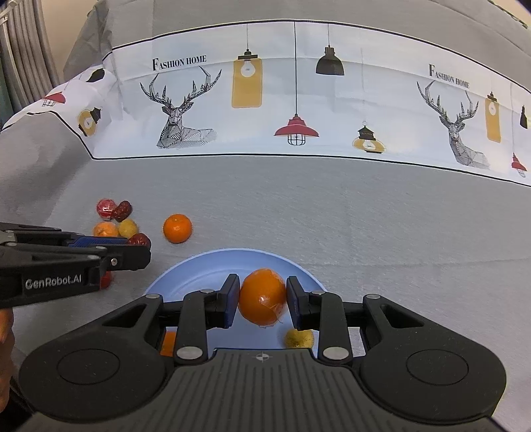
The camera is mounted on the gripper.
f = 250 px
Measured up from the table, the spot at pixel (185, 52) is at 15.8 cm.
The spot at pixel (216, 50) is 15.3 cm above the table.
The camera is 23.7 cm above the table.
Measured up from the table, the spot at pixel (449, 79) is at 14.2 cm.
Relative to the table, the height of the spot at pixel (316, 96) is 6.1 cm.
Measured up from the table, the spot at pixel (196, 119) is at 2.6 cm.
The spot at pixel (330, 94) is 6.7 cm above the table.
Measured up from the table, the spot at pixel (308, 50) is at 14.7 cm.
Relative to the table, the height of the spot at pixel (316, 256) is 0.0 cm.
